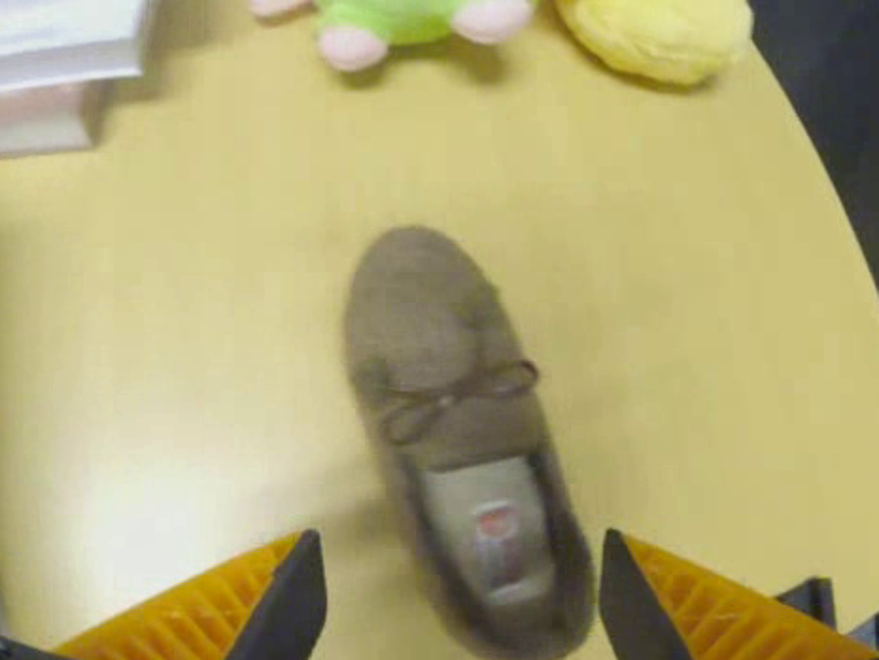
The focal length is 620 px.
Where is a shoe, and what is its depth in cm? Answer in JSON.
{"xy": [447, 379], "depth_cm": 24.5}
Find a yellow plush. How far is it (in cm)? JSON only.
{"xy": [656, 16], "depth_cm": 38.7}
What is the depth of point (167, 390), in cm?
26.5
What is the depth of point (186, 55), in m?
0.355
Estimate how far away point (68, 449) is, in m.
0.236
